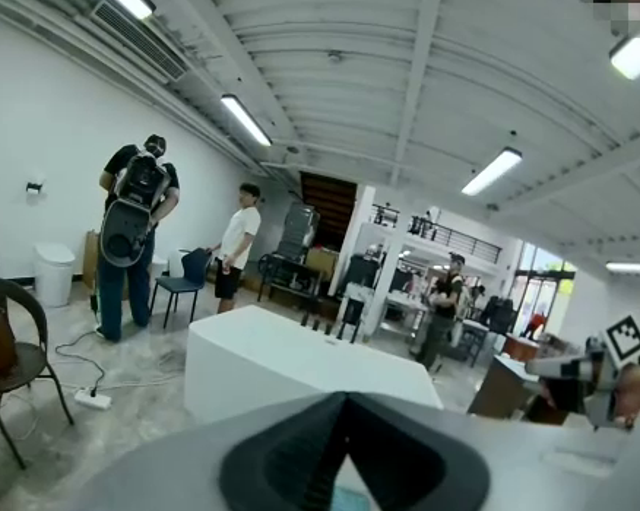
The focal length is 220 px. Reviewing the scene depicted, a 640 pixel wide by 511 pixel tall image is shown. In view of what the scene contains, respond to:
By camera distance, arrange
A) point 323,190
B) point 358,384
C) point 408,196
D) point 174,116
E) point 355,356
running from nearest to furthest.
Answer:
point 358,384 → point 355,356 → point 174,116 → point 408,196 → point 323,190

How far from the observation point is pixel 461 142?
2.323m

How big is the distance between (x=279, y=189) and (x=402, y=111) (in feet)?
14.083

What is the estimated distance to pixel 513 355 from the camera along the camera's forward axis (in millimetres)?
3097

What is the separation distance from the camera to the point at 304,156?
4.343 m

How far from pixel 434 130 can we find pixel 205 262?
314.8cm

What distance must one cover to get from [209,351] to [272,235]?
16.331 feet

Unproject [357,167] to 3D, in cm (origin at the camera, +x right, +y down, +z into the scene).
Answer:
(70.0, -173.0, 417.7)

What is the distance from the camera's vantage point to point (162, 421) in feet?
3.186

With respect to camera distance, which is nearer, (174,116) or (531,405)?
(531,405)

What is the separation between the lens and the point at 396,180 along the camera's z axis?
3.804m

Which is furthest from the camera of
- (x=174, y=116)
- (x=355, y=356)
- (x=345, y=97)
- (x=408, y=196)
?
(x=408, y=196)

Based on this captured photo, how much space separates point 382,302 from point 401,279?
0.657m

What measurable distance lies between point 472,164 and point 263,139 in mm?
3097

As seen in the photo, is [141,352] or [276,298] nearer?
[141,352]

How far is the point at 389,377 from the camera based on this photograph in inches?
48.31

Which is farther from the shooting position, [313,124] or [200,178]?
[200,178]

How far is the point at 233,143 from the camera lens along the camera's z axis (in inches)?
157.82

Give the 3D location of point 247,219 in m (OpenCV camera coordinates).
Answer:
(-0.793, -0.402, 2.406)

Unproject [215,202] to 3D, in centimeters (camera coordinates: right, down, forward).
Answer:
(-230.8, -121.4, 471.9)

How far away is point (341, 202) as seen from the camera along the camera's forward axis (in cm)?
535.6

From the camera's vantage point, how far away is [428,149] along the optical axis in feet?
9.151

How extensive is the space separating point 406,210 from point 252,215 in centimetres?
287.4
